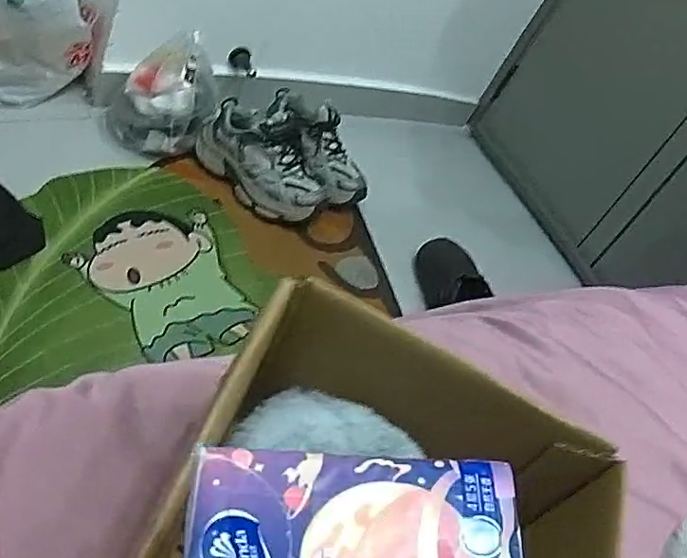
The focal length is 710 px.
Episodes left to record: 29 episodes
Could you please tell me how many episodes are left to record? 29 episodes
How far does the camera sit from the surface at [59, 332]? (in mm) 817
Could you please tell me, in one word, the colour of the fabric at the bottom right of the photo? Pink
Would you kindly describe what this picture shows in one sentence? An open box holding a colourful purple package and something fluffy sits on soft fabric, with a cartoon floor mat, a pair of trainers and some plastic bags beyond it.
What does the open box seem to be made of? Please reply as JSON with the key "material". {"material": "cardboard"}
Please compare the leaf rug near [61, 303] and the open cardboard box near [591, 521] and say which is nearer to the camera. open cardboard box
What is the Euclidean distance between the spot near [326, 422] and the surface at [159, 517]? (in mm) 84
